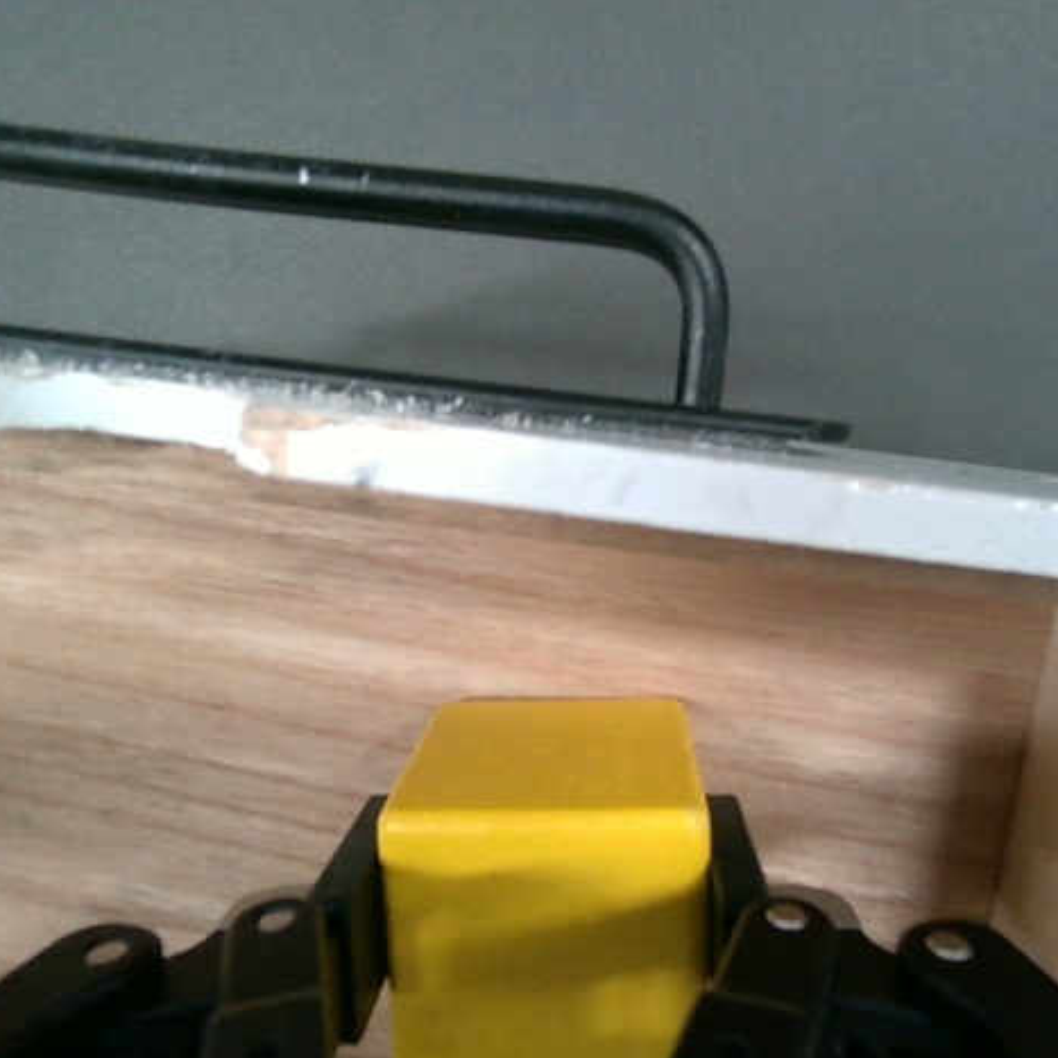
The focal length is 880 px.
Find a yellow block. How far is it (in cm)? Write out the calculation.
Pixel: (544, 823)
Edges: (386, 891), (703, 891)
Span in pixels = 703 - 386 = 317 px
True span ~ 4.6 cm
Depth = focal length * true span / span in pixels = 880 * 4.6 / 317 = 12.8 cm
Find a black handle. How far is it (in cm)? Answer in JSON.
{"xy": [96, 164], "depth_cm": 13.3}
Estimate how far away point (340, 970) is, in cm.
12.5
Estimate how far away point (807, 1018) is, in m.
0.089
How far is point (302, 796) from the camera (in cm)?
18.5
